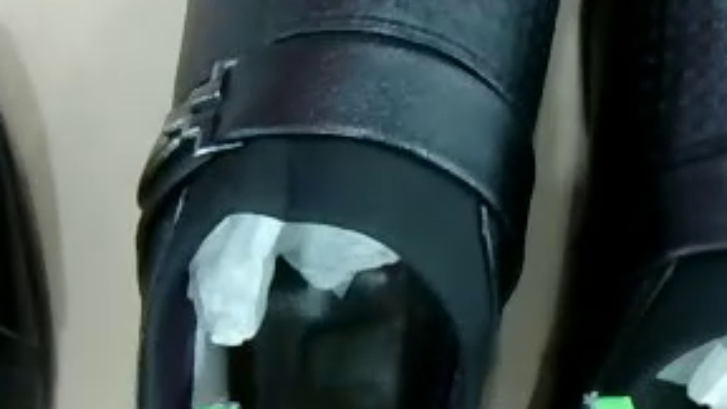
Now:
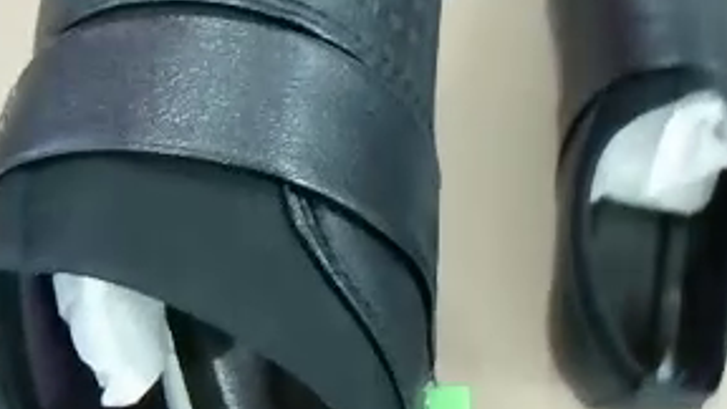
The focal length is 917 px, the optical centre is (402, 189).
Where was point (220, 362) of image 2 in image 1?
moved
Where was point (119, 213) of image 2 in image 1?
moved
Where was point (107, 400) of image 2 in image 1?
moved
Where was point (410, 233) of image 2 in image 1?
on the gripper
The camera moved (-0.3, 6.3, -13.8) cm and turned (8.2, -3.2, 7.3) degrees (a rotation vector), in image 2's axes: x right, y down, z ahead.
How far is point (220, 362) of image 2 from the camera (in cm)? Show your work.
Same point in image 1: it moved, so can't triangulate
Depth ≈ 13.0 cm
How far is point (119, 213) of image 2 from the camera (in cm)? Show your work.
Same point in image 1: it moved, so can't triangulate
Depth ≈ 10.0 cm
